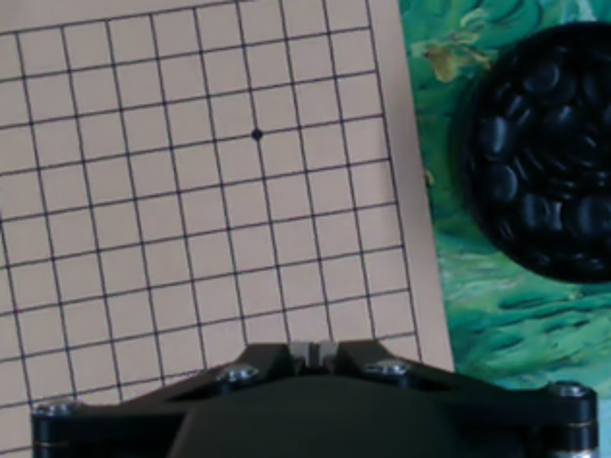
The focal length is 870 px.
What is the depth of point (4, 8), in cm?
45.2
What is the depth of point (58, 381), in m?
0.46
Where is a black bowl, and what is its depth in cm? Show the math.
Location: (590, 132)
Edge pixels: (588, 24), (588, 283)
Size in the image = 283 - 24 = 259 px
Physical size: about 12.8 cm
Depth = focal length * physical size / size in the image = 870 * 12.8 / 259 = 43.0 cm
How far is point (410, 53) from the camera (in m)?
0.47
